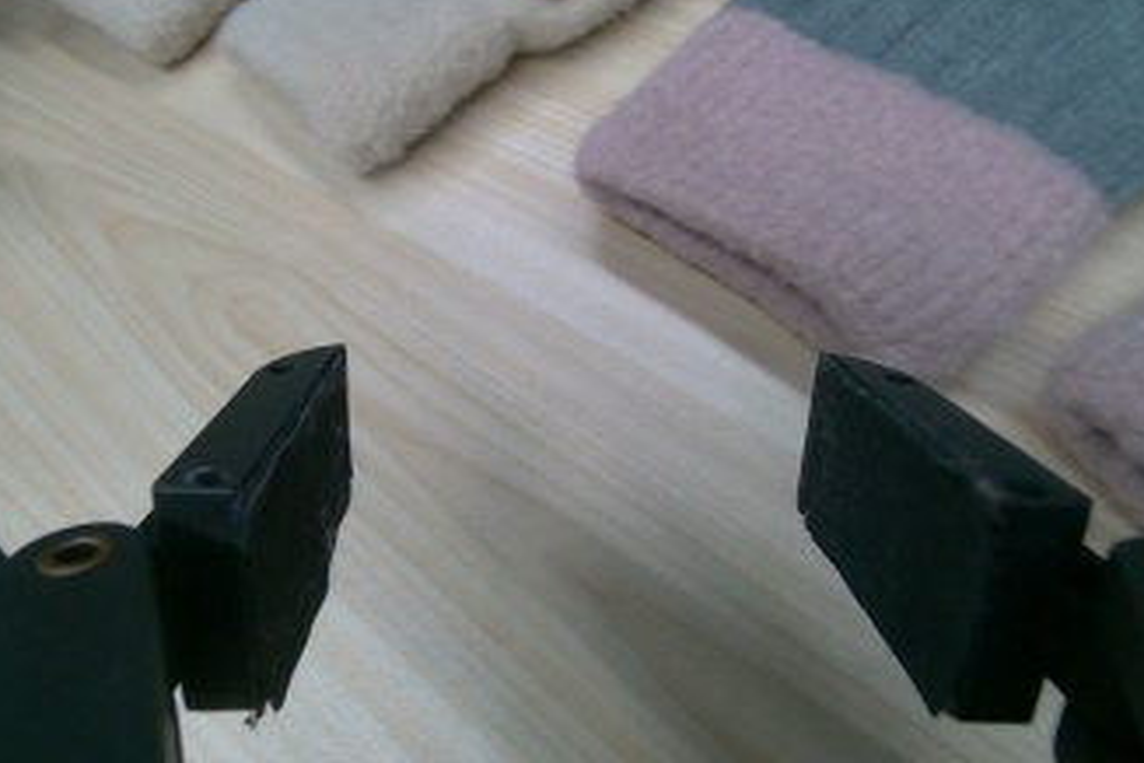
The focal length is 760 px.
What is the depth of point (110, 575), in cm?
6.1
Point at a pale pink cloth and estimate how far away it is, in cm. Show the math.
Pixel: (883, 211)
Edges: (659, 71), (1023, 307)
Size in the image = √((1023 − 659)² + (307 − 71)²) = 434 px
True size ≈ 7.9 cm
Distance = focal length × true size / size in the image = 760 × 7.9 / 434 = 13.8 cm
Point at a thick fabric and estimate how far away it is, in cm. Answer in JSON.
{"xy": [949, 82], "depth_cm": 14.0}
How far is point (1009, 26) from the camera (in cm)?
14.5
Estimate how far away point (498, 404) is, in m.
0.15
